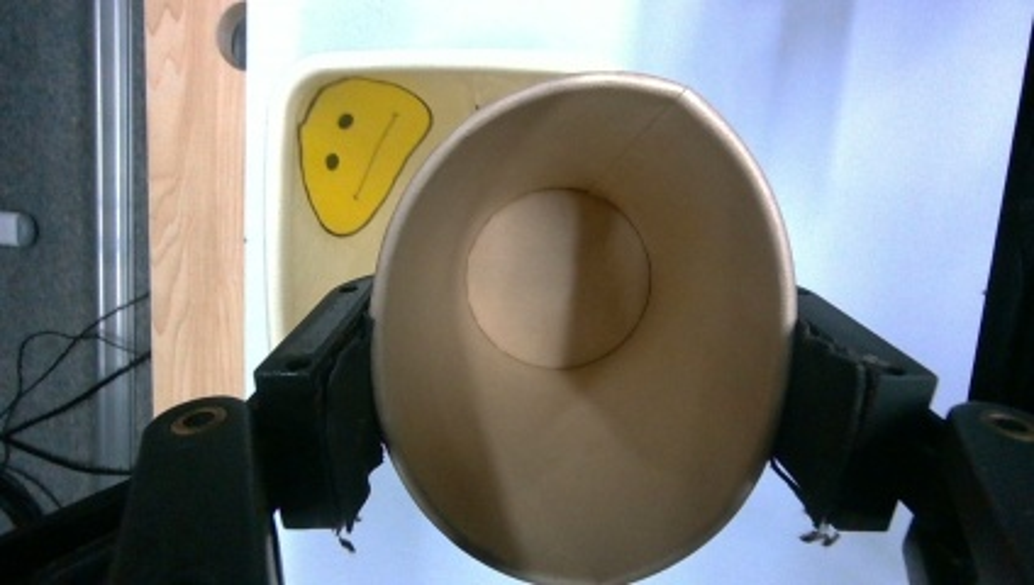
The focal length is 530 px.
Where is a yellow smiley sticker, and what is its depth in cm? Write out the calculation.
Pixel: (364, 127)
Opposite edges: (313, 207), (390, 83)
Size in the image = √((390 − 313)² + (207 − 83)²) = 146 px
Physical size ≈ 7.0 cm
Depth = focal length × physical size / size in the image = 530 × 7.0 / 146 = 25.4 cm
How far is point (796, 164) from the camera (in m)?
0.34
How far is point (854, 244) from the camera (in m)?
0.34
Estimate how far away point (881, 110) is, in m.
0.32
